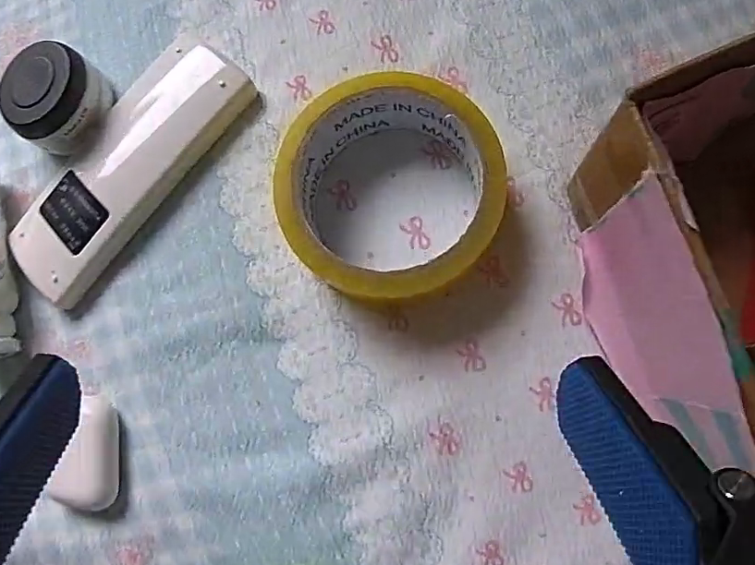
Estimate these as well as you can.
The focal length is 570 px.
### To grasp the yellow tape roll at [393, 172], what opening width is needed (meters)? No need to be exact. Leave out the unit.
0.09

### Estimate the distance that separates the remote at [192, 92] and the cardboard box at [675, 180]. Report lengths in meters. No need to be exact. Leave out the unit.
0.22

